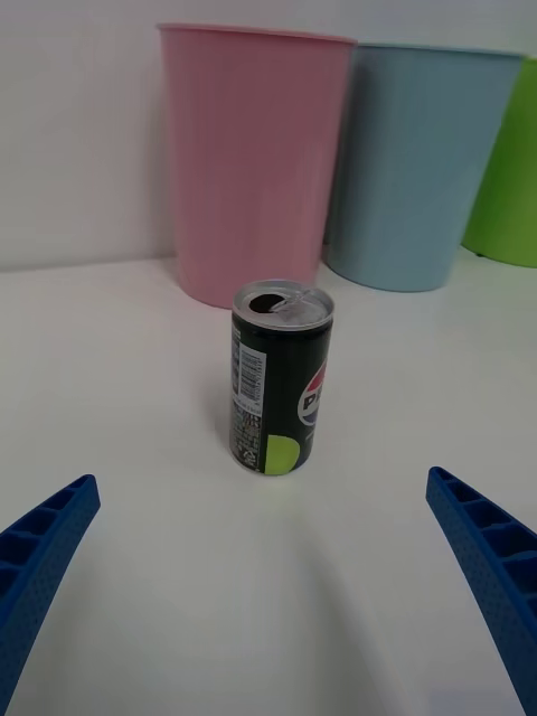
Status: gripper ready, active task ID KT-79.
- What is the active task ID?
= KT-79
- camera to the surface at x=112, y=591 distance pls
Report lengths in mm. Digits only.
= 200
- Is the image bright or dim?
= Somewhat dim
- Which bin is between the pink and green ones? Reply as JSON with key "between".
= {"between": "blue bin"}
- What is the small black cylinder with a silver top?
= It is an opened drink can.
